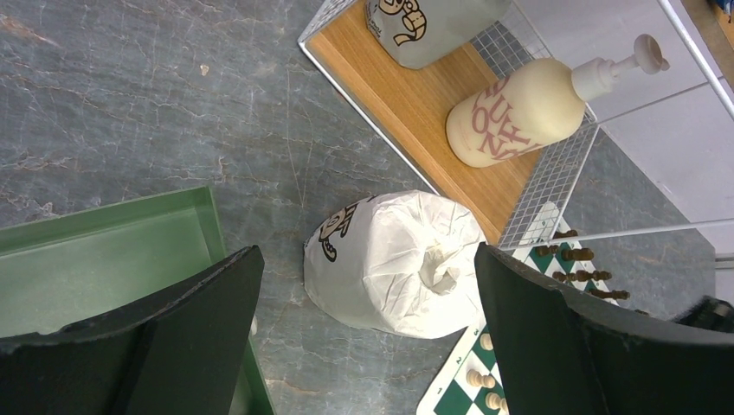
(1) After going 10 inches forward, am I still short of the lotion bottle @ (x=524, y=114)? Write 1 for yes and 0 for no.
Solution: 0
(2) fingertips—the board @ (x=452, y=398) distance?
Solution: From the end effector fingertips to the board @ (x=452, y=398) it is 11 inches.
(3) Is the lotion bottle @ (x=524, y=114) left or right of the gripper, and by how much?
Solution: The off-center distance of the lotion bottle @ (x=524, y=114) from the gripper centerline is 5 inches right.
